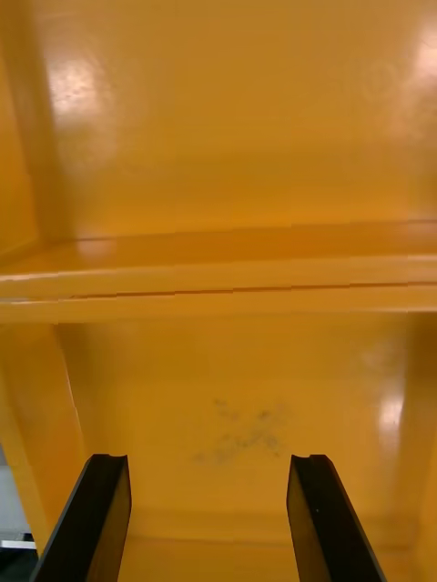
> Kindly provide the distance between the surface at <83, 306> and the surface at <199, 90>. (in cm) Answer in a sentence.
The surface at <83, 306> and the surface at <199, 90> are 14.5 cm apart.
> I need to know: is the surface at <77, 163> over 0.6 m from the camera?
No.
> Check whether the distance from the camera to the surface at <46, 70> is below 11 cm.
No.
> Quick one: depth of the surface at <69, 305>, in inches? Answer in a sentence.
The camera is separated from the surface at <69, 305> by 7.9 in.
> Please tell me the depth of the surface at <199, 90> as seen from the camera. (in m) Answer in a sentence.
In camera coordinates, the surface at <199, 90> has a depth of 0.214 m.
